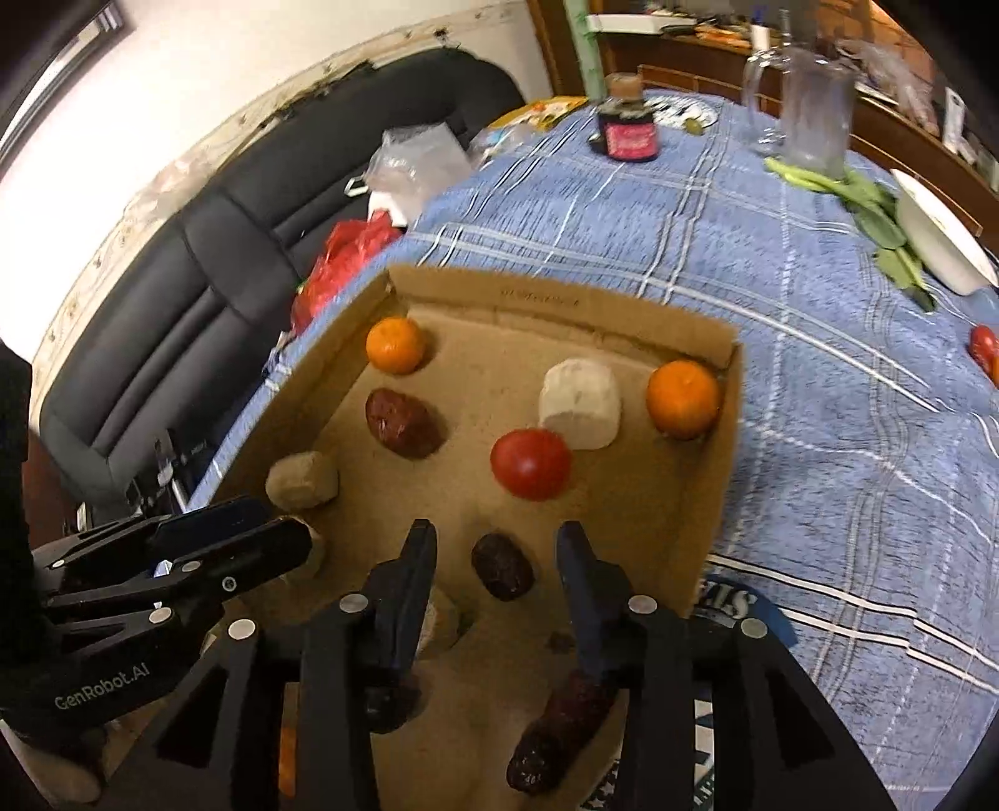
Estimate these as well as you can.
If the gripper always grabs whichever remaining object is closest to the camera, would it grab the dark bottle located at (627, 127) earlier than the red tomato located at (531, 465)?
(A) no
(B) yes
(A) no
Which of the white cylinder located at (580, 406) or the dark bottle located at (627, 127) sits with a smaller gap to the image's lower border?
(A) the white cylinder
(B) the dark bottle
(A) the white cylinder
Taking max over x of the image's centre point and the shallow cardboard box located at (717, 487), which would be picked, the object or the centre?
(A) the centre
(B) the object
(B) the object
